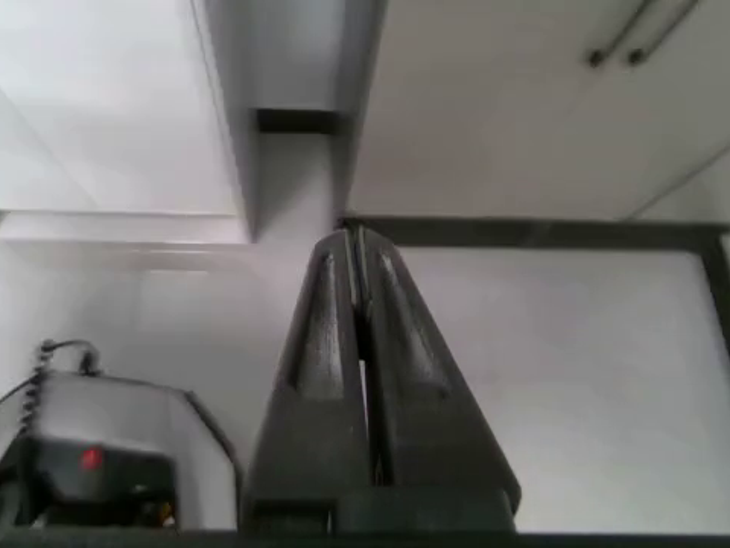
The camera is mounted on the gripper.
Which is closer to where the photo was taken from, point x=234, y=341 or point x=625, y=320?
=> point x=234, y=341
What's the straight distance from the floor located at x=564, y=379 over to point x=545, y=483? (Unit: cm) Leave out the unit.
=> 23.7
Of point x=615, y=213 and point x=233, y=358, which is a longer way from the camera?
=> point x=615, y=213
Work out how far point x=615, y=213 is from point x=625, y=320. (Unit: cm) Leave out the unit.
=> 25.7
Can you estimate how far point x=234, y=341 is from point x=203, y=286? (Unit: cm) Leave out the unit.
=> 13.7
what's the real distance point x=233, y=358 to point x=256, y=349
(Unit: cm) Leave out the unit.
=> 5.2
